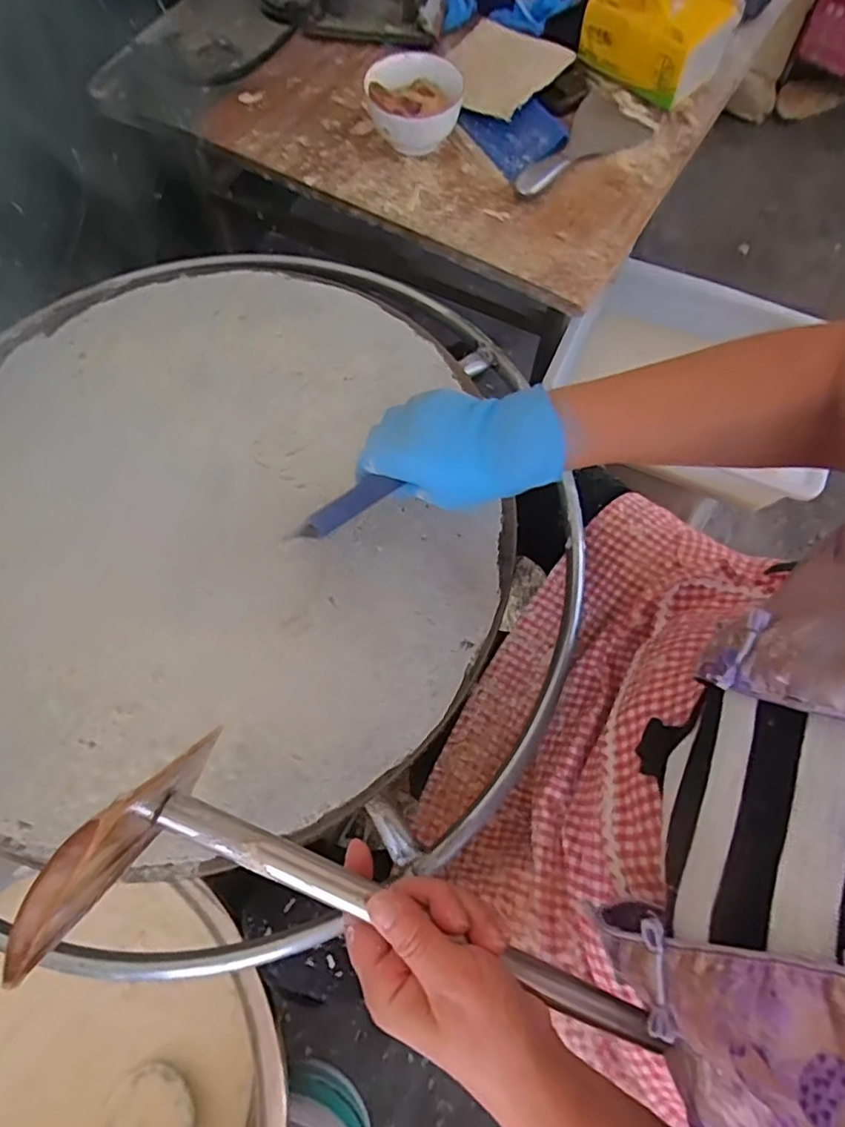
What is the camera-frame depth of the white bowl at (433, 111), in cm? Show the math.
Opposite edges: (414, 52), (414, 157)
Physical size across the view ≈ 13.2 cm
Size in the image = 157 - 52 = 105 px
Focal length ≈ 590 px
Depth = focal length · physical size / size in the image = 590 · 13.2 / 105 = 74.2 cm
